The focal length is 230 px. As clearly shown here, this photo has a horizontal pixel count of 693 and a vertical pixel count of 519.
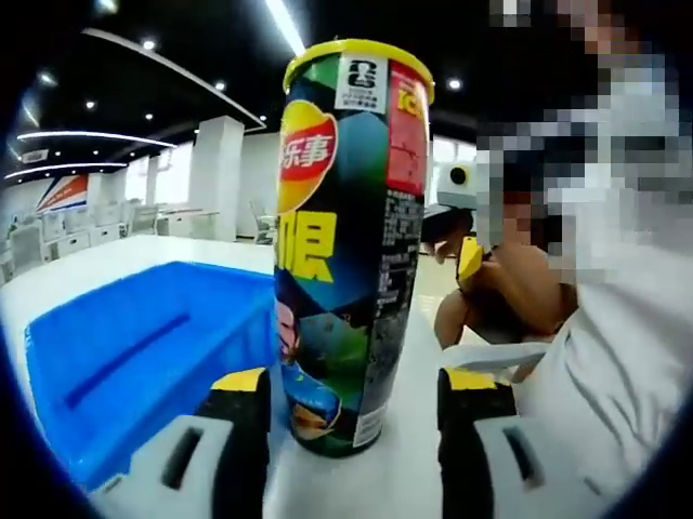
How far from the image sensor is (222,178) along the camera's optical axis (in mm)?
3325

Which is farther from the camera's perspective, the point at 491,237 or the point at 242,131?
the point at 242,131

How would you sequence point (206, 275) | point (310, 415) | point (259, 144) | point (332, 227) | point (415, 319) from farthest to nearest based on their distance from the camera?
1. point (259, 144)
2. point (415, 319)
3. point (206, 275)
4. point (310, 415)
5. point (332, 227)

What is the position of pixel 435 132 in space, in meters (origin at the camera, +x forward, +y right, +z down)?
(3.698, 1.581, -2.536)

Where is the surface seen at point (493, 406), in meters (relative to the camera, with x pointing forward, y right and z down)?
(0.062, 0.053, 0.054)

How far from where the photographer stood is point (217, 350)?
10.3 cm

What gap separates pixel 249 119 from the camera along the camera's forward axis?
3569 mm

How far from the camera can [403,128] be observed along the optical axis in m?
0.06

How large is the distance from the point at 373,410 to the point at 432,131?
4680 millimetres

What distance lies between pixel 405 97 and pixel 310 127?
0.03 metres

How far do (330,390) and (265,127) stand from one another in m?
5.30

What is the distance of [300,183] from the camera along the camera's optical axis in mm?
68

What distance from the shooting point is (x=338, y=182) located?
65 millimetres

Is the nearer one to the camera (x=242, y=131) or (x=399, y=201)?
(x=399, y=201)

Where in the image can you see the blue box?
(119, 368)

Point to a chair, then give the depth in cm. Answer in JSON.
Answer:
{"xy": [487, 355], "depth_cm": 32.9}

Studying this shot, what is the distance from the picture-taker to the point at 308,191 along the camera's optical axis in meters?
0.07

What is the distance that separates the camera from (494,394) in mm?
69

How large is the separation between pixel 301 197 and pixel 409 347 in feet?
0.70

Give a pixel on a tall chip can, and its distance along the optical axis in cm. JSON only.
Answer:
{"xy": [344, 249], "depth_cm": 7.0}

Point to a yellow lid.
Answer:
[357,47]
